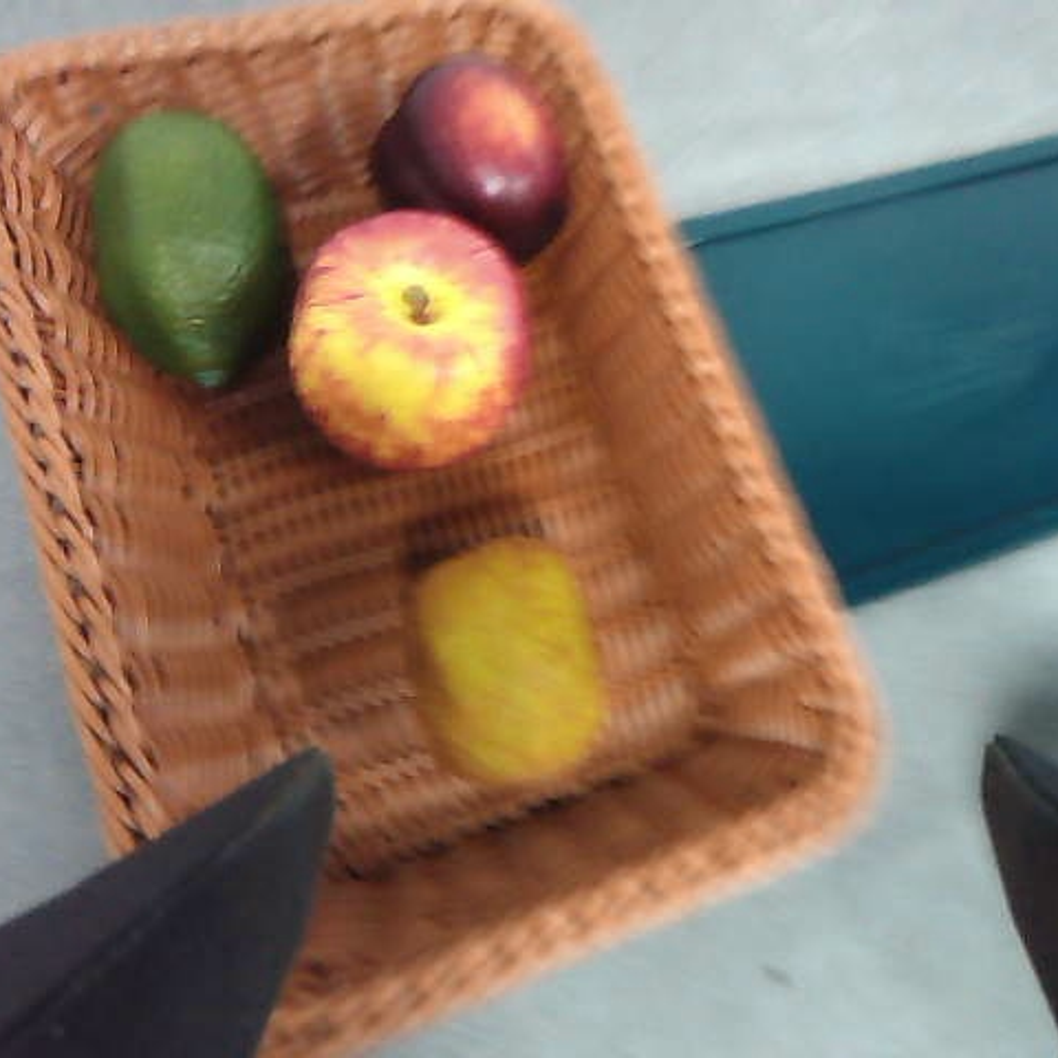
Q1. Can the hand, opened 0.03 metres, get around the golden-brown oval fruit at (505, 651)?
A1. Nope.

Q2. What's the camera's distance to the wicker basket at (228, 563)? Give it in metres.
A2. 0.314

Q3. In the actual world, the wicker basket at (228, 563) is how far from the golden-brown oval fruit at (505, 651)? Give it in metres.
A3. 0.104

